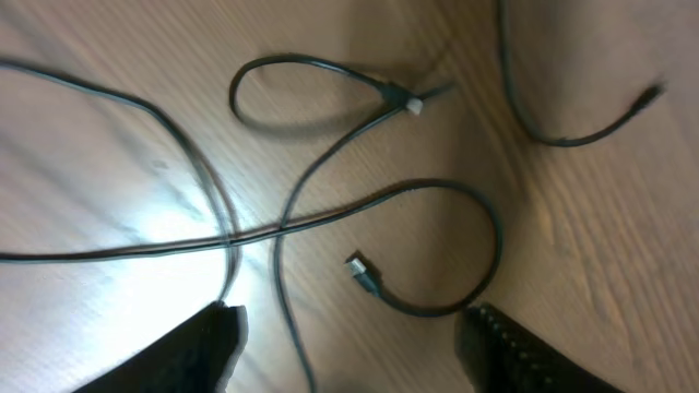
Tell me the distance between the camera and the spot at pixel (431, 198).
26.4 centimeters
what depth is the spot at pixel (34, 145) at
21.2 centimeters
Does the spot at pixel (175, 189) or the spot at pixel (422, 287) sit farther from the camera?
The spot at pixel (422, 287)
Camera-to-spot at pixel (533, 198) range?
28.0 centimeters
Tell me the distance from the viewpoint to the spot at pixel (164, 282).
24.5 centimeters
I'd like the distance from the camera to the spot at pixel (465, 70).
24.7 centimeters
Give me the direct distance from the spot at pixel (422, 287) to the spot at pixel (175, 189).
19.4 centimeters
